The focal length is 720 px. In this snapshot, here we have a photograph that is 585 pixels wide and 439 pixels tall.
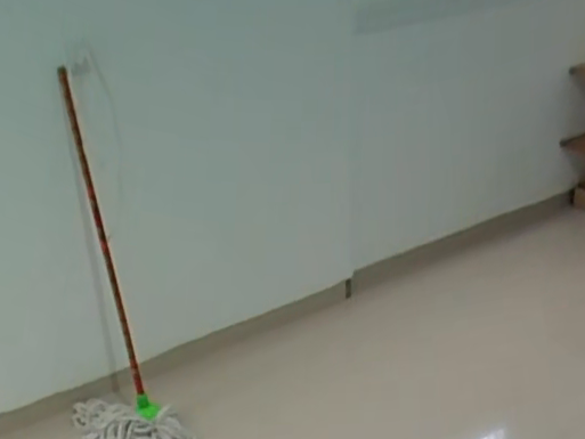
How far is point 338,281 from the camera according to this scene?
2.773 meters

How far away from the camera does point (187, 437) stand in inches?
77.52

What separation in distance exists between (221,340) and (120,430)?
582 millimetres

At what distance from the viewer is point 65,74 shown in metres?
1.643

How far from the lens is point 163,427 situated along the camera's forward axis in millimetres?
1991

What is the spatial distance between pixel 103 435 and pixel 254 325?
2.474 feet

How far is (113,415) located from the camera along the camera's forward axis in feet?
6.532

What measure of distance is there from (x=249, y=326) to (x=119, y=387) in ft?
1.758

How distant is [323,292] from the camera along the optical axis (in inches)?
106.87

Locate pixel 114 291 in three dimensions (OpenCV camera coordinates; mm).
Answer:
(-519, 210, 2054)

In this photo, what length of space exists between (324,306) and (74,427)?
3.484 ft

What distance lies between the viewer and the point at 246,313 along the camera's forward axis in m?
2.619

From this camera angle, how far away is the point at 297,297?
2656 millimetres

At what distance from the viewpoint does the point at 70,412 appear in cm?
207.2

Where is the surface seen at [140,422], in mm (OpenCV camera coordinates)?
(-427, 572, 1976)

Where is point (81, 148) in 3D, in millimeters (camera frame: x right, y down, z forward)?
(-533, -178, 1786)
